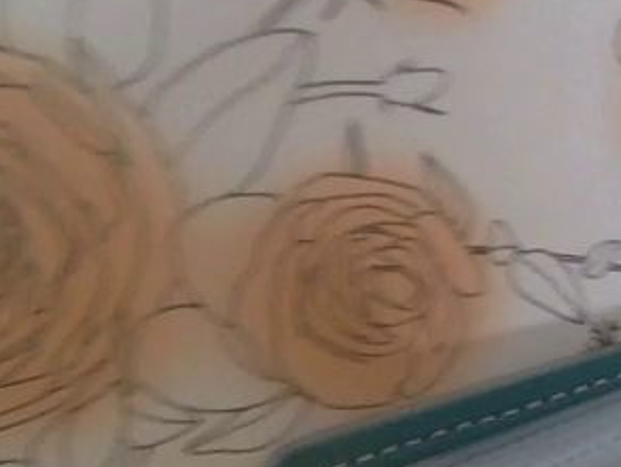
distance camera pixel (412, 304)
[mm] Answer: Approximately 93 millimeters
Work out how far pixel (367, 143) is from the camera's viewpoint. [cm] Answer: Approximately 9.2 centimeters
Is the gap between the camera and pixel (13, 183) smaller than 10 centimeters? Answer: Yes
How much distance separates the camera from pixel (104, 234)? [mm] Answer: Approximately 85 millimeters
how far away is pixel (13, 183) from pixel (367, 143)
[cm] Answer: Approximately 3.7 centimeters
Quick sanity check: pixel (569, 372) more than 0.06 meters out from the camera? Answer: Yes
